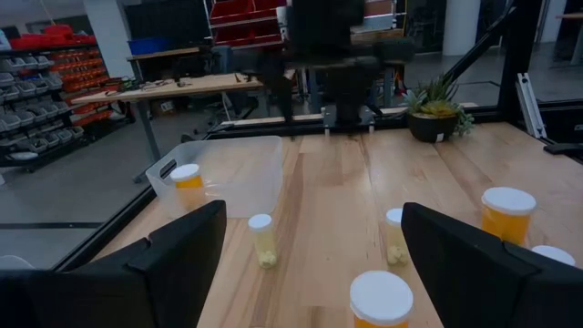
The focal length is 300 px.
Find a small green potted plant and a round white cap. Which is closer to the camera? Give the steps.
Small green potted plant: at (438, 117), depth ~ 57.9 cm
Round white cap: at (185, 172), depth ~ 45.0 cm
Comparison: 45.0 < 57.9
Closer to the camera: round white cap
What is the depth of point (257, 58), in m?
0.292
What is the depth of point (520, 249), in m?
0.070
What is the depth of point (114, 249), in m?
0.414
